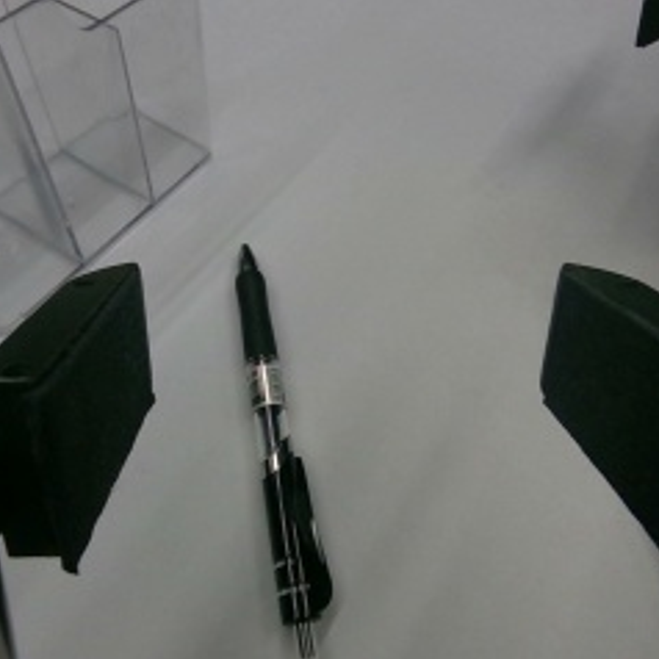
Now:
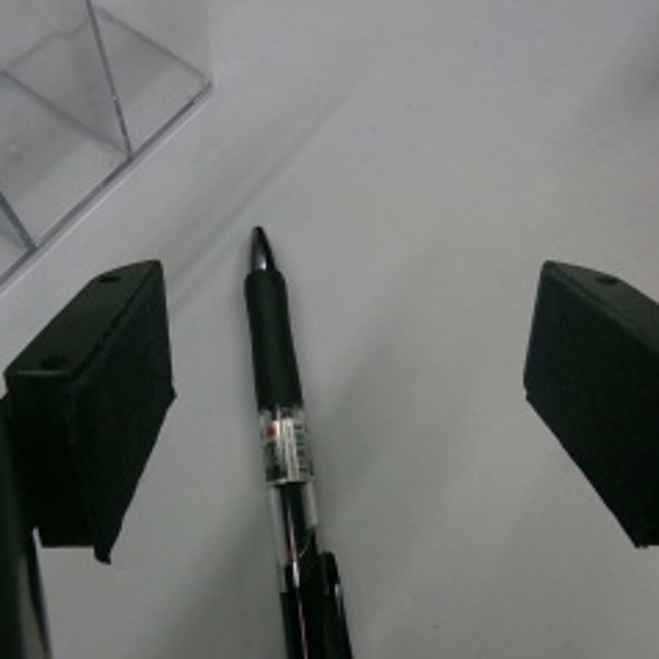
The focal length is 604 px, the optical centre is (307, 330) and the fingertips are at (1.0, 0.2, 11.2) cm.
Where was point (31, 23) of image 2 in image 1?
[90, 112]
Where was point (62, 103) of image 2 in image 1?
[104, 169]
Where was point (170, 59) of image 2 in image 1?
[180, 139]
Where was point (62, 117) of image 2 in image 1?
[103, 179]
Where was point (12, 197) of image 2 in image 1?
[72, 226]
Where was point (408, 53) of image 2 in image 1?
[357, 128]
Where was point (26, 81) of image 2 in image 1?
[79, 155]
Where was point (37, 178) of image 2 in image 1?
[85, 219]
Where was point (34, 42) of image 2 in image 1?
[88, 127]
